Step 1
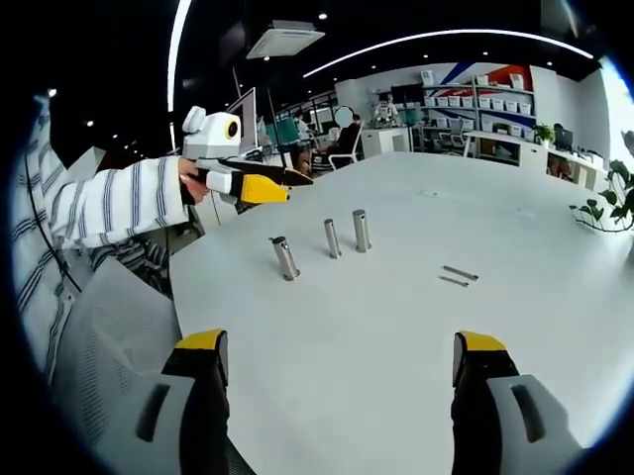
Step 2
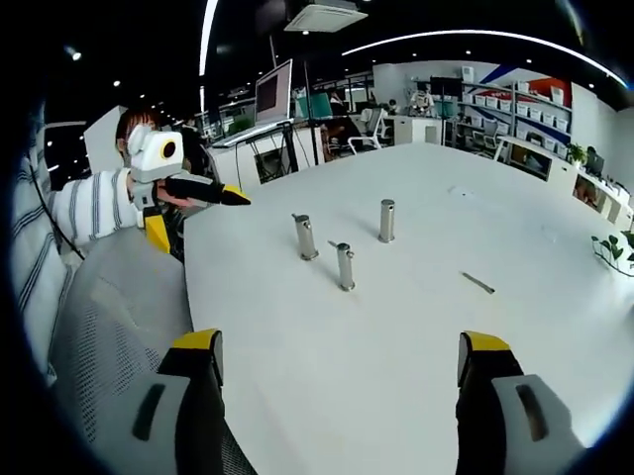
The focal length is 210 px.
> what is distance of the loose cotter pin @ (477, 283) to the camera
223 millimetres
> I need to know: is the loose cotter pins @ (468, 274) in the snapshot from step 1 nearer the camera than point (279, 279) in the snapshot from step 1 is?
Yes
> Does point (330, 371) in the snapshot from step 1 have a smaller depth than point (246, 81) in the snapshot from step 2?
Yes
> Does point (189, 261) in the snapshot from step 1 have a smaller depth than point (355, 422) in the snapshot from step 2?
No
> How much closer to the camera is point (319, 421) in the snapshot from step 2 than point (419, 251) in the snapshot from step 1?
171 millimetres
